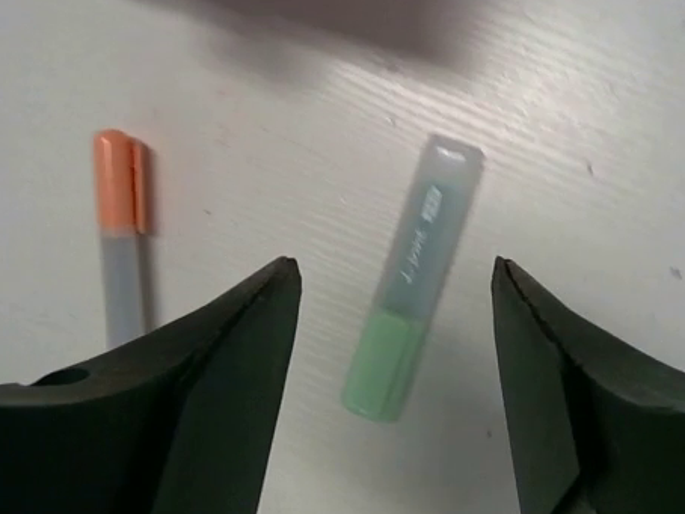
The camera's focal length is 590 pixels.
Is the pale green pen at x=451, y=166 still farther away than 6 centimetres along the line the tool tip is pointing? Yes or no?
yes
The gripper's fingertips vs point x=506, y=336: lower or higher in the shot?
higher
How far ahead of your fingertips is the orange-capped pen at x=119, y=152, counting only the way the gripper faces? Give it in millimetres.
92
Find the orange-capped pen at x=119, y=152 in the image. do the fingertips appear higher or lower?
lower
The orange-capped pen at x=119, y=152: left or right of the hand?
left
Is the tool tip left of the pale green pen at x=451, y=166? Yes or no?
yes
